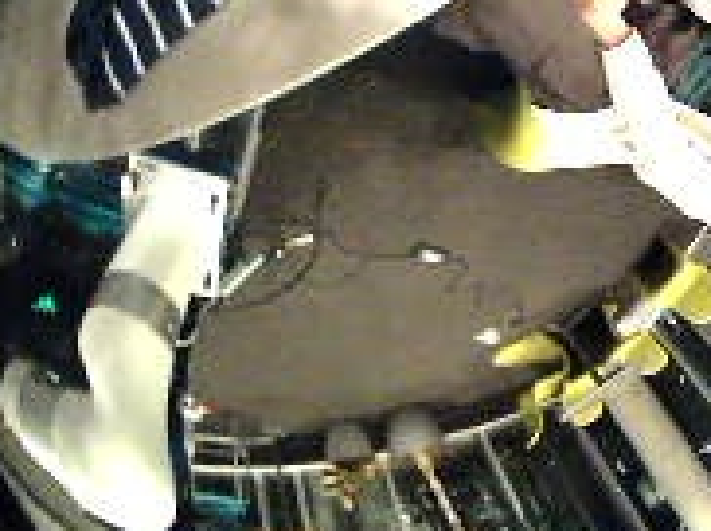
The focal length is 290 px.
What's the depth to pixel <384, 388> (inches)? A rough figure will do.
91 in
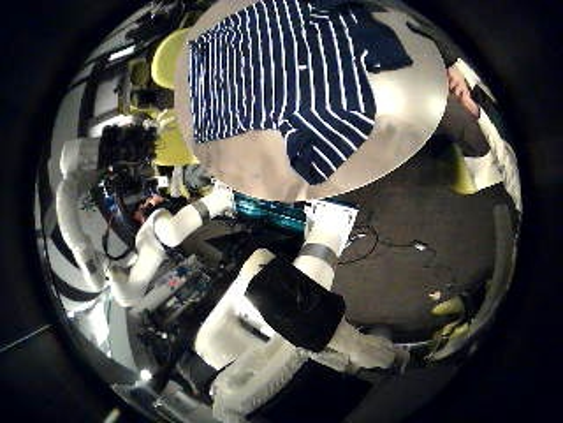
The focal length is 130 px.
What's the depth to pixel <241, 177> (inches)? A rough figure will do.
16 in
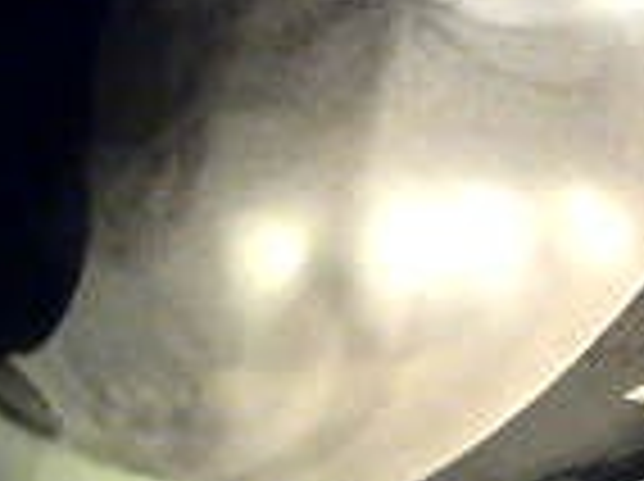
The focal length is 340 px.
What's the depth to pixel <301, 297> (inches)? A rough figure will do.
4 in
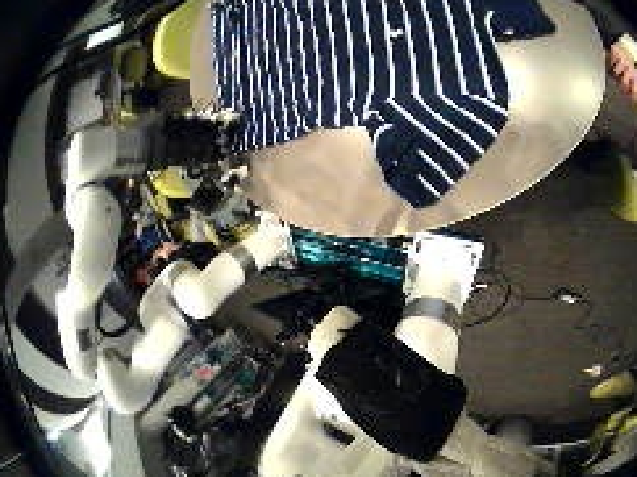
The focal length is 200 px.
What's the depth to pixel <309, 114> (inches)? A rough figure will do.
12 in
